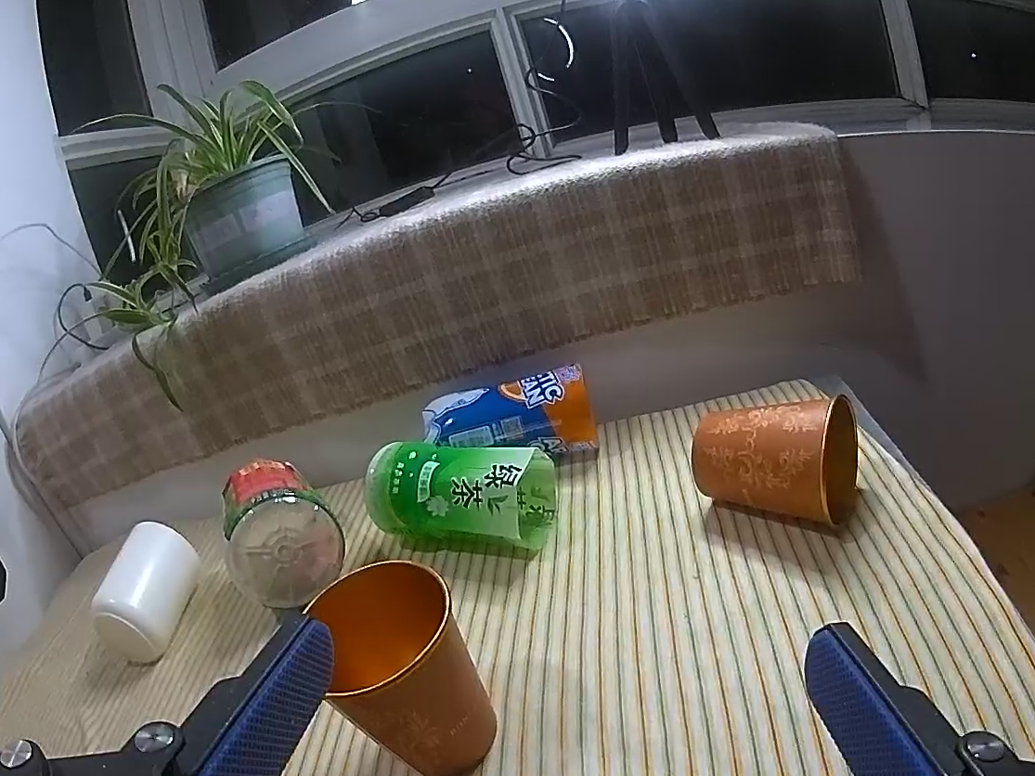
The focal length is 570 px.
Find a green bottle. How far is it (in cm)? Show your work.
Position in the image: (433, 492)
Edges: (365, 489), (555, 500)
Size in the image = sqrt((555 - 365)^2 + (500 - 489)^2) = 190 px
Physical size: about 12.7 cm
Distance from the camera = focal length * physical size / size in the image = 570 * 12.7 / 190 = 38.1 cm
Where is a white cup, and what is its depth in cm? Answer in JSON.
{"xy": [144, 592], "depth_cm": 33.6}
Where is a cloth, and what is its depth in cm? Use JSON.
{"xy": [557, 257], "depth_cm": 42.6}
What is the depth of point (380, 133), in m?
1.059
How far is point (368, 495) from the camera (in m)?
0.369
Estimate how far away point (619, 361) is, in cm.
47.4
